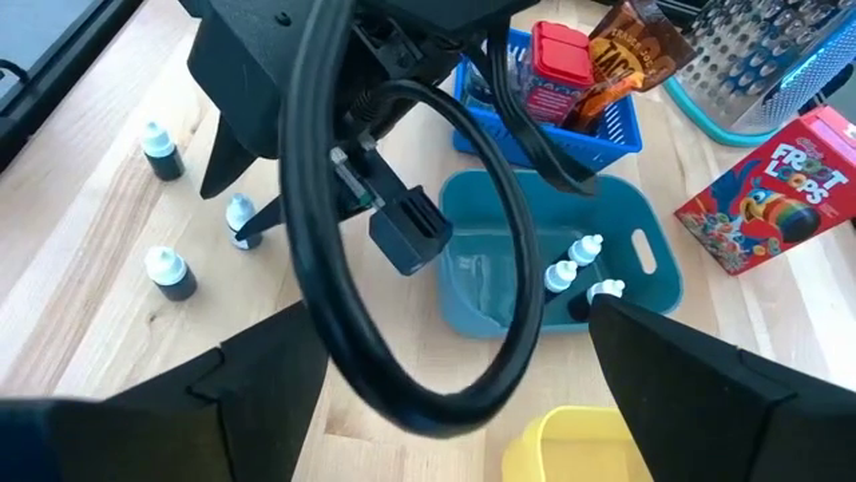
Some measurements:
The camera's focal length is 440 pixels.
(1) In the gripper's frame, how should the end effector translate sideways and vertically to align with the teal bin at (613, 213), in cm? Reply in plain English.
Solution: To center the teal bin at (613, 213) on the tool axis, the gripper moves 12.9 centimetres to the right and 4.1 centimetres down.
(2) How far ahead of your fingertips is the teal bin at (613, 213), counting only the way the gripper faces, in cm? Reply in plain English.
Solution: Around 21.4 centimetres forward.
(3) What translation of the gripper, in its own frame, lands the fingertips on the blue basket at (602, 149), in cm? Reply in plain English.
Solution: The blue basket at (602, 149) is 12.5 centimetres to the right, 0.3 centimetres up and 24.1 centimetres forward.
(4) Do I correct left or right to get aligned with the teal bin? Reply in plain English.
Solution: right
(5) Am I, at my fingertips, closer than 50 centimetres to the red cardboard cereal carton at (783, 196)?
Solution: yes
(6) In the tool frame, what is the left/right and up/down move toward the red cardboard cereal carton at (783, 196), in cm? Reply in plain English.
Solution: The sideways and vertical offset from the gripper's axis to the red cardboard cereal carton at (783, 196) is 24.9 centimetres to the right and 2.6 centimetres down.
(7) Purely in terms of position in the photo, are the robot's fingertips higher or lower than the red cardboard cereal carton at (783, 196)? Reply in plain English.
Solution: The robot's fingertips are lower in the photo.
